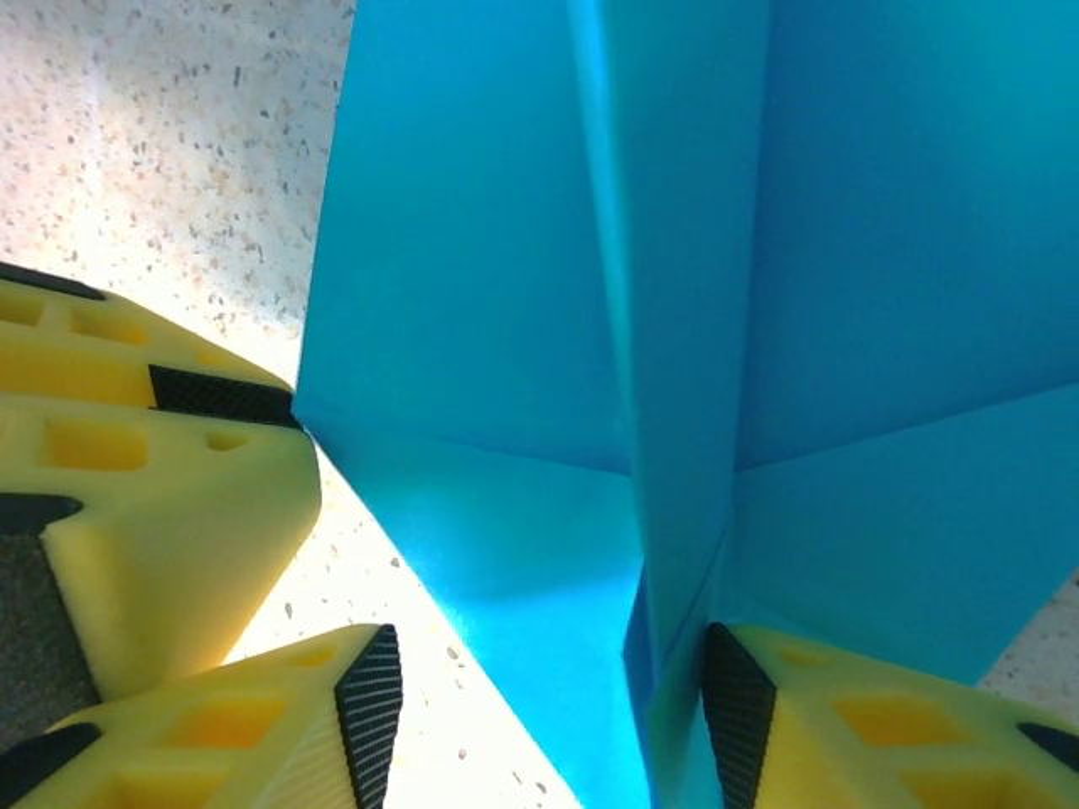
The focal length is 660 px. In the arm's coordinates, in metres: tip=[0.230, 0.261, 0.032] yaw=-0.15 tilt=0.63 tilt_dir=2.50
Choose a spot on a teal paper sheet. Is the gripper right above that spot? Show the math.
Teal paper sheet: pixel (692, 336)
Spot straight below the gripper: (598, 616)
Offset right in the picture ≈ 0.016 m
Offset up in the picture ≈ 0.045 m
Picture right, in the arm's axes = (cos(yaw), sin(yaw)) = (cos(-0.15), sin(-0.15)) = (0.989, -0.149)
Picture up, in the arm's axes = (-sin(yaw), cos(yaw)) = (0.149, 0.989)
Move = offset right × picture right + offset up × picture up = 0.016 × (0.989, -0.149) + 0.045 × (0.149, 0.989) = (0.023, 0.042) m
Target = tip + move = (0.230, 0.261) + (0.023, 0.042) = (0.253, 0.303) m
Distance to move = √(0.023² + 0.042²) = 0.048 m
Lined up (within 0.02 m)? 0.048 ≥ 0.02, so no
